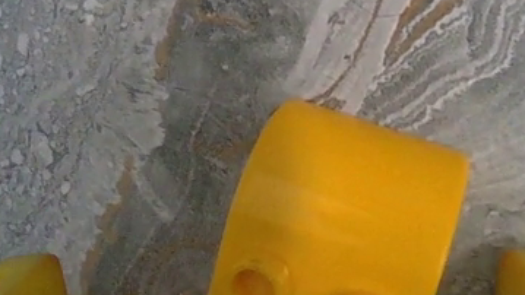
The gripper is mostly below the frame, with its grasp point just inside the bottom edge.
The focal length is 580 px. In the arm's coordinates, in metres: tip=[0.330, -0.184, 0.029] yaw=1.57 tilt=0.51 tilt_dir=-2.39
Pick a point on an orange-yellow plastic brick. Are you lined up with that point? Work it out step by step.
Orange-yellow plastic brick: at (344, 211)
Spot straight below the gripper: (277, 285)
Gap right in the picture ≈ 0.012 m
Gap up in the picture ≈ 0.016 m
Picture right, in the arm's axes = (cos(yaw), sin(yaw)) = (cos(1.57), sin(1.57)) = (0.001, 1.000)
Picture up, in the arm's axes = (-sin(yaw), cos(yaw)) = (-1.000, 0.001)
Move = gap right * picture right + gap up * picture up = 0.012 * (0.001, 1.000) + 0.016 * (-1.000, 0.001) = (-0.016, 0.012) m
Target = tip + move = (0.330, -0.184) + (-0.016, 0.012) = (0.314, -0.172) m
Distance to move = sqrt((-0.016)^2 + 0.012^2) = 0.02000 m
Lined up (within 0.02 m)? 0.02000 >= 0.02, so no
